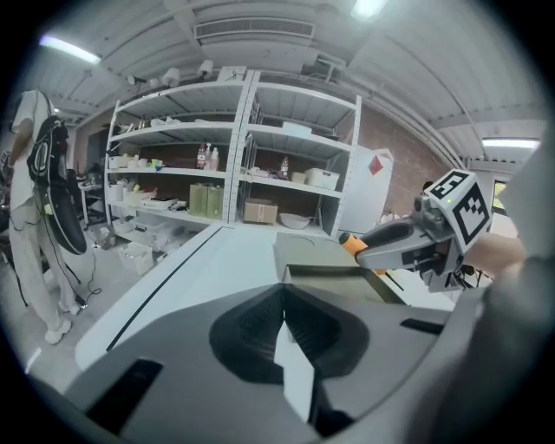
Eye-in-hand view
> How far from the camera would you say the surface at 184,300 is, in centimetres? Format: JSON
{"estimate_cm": 17.3}
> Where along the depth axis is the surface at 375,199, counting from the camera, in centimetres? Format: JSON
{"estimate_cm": 116.4}
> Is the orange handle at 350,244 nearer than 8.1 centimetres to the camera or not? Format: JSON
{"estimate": false}
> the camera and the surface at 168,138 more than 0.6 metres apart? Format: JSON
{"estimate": true}
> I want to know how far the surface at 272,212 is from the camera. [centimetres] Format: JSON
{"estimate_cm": 115.6}
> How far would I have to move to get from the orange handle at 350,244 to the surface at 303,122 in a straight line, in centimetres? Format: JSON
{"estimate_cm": 179.3}
